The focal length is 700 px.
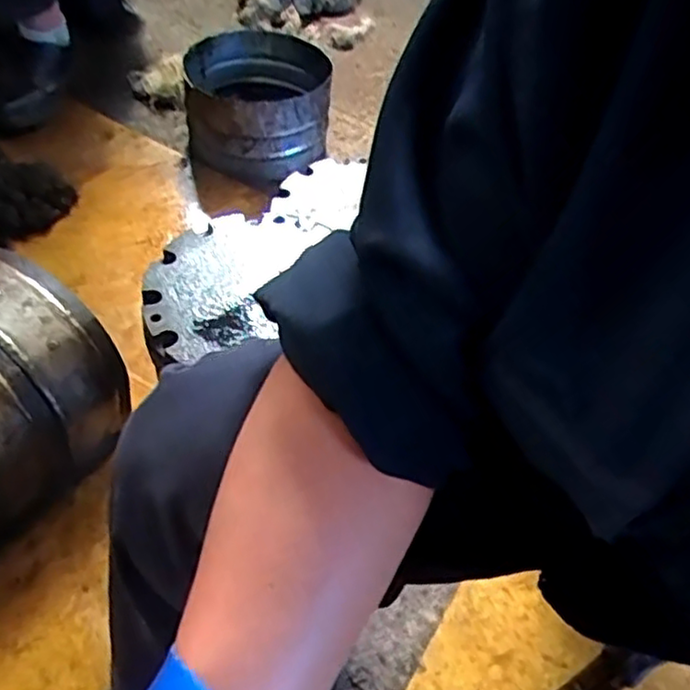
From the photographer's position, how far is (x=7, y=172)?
951mm

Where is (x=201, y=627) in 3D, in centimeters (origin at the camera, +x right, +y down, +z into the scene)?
(-5.2, 10.4, 25.7)

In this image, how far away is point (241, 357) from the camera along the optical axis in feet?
1.181

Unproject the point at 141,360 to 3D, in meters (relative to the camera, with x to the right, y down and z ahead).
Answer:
(-0.264, 0.020, 0.908)

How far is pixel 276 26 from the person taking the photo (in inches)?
42.88

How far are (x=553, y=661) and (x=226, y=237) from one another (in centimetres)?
54.1

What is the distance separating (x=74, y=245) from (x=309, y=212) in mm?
393

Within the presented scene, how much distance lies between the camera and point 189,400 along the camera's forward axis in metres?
0.340

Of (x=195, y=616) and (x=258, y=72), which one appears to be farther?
(x=258, y=72)

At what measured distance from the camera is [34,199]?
38.12 inches

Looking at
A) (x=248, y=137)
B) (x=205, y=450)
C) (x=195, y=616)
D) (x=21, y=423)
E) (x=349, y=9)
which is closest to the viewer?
(x=195, y=616)

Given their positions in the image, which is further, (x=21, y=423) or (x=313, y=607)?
(x=21, y=423)

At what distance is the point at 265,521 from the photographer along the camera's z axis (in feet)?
0.865

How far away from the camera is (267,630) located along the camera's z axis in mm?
255

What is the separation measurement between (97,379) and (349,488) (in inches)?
20.69

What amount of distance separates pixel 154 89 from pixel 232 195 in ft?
0.636

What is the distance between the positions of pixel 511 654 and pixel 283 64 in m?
0.832

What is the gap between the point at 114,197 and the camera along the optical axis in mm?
1002

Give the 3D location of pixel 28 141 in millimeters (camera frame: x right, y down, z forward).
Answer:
(-457, -294, 1010)

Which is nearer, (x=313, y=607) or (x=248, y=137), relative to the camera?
(x=313, y=607)

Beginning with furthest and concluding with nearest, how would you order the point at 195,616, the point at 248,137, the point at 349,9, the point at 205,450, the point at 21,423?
the point at 349,9
the point at 248,137
the point at 21,423
the point at 205,450
the point at 195,616

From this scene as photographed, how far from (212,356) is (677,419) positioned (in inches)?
9.18

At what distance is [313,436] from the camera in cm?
27.3
